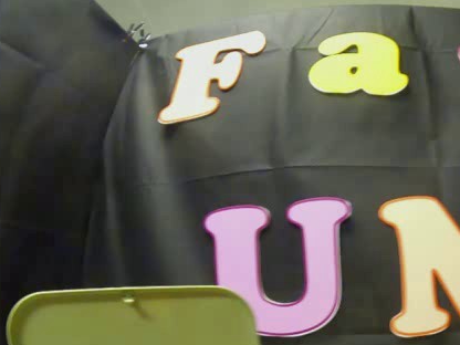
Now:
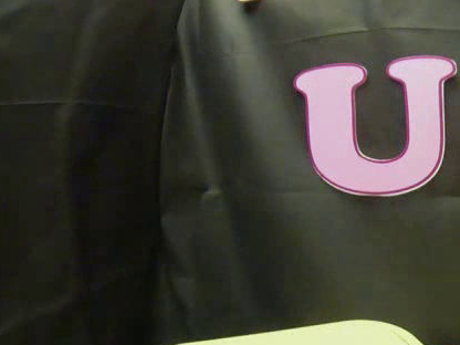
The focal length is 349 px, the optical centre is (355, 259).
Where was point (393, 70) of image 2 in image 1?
[292, 213]
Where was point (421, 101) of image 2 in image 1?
[318, 245]
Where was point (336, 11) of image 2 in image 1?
[245, 145]
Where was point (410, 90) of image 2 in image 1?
[308, 234]
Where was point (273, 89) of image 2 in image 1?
[186, 227]
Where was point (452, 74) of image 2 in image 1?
[347, 216]
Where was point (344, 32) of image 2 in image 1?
[250, 170]
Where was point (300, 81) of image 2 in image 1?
[209, 221]
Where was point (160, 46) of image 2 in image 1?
[86, 170]
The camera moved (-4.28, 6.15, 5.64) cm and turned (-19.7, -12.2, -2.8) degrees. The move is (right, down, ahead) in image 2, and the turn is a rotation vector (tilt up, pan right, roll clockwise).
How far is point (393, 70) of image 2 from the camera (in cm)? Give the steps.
Match in image 1: (292, 213)
Lens distortion: too large to triangulate
Depth by eye ≈ 53.0 cm
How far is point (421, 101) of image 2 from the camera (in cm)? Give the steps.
Match in image 1: (318, 245)
Lens distortion: too large to triangulate
Depth by eye ≈ 53.6 cm
